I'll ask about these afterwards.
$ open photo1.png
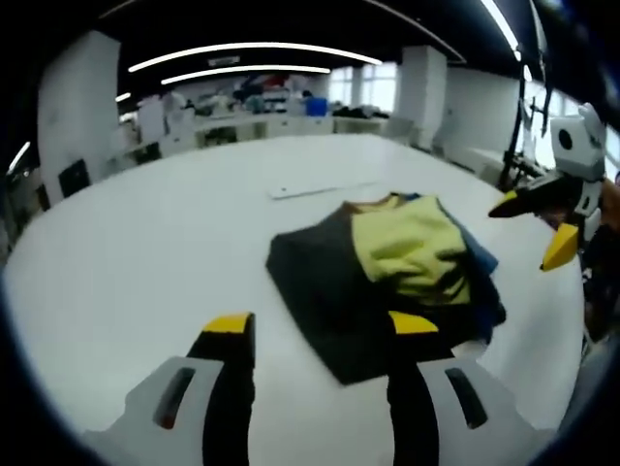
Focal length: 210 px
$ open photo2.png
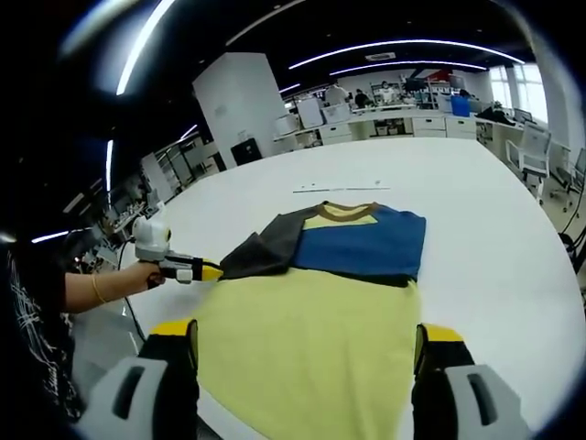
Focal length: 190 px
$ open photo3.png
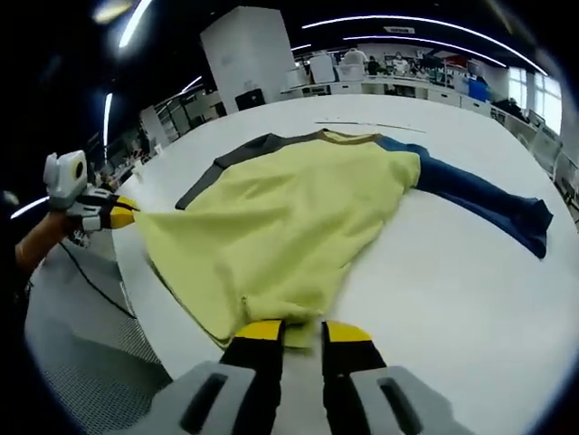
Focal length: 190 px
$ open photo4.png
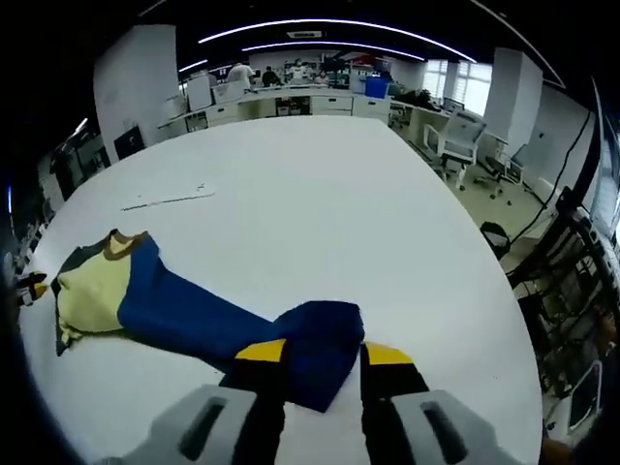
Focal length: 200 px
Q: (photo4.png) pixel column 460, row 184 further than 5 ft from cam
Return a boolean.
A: True
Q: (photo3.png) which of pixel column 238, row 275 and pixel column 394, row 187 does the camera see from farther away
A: pixel column 394, row 187
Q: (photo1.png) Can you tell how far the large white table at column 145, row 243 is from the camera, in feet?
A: 0.8
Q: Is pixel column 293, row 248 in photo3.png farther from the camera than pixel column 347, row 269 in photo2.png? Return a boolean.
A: False
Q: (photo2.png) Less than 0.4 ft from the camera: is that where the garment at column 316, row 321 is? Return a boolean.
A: False
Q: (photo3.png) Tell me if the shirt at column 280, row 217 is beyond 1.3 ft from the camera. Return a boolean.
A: False
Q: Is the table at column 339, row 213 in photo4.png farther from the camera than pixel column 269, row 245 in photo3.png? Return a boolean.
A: True
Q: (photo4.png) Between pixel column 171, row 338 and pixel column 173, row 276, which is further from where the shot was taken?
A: pixel column 173, row 276
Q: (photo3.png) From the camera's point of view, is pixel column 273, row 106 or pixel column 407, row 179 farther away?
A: pixel column 273, row 106
